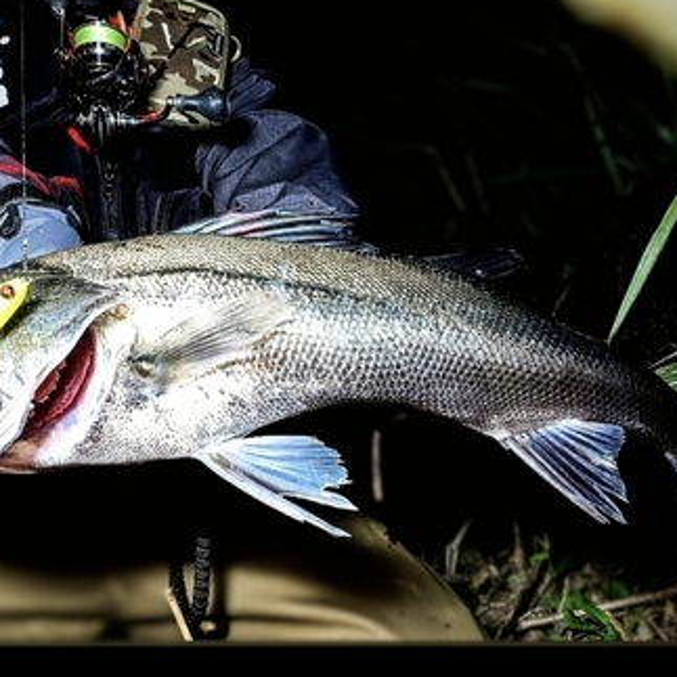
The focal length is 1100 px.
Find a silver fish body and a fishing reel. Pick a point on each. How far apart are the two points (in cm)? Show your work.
Silver fish body: at (250, 367), depth: about 81.7 cm
Fishing reel: at (133, 76), depth: about 85.9 cm
Gap across the image: about 24.2 cm
Depth gap = 85.9 - 81.7 = 4.2 cm
Total distance = sqrt(gap across the image^2 + depth gap^2) = sqrt(24.2^2 + 4.2^2) = 24.6 cm
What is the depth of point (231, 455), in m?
0.809
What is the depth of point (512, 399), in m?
0.865
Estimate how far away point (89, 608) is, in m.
1.038
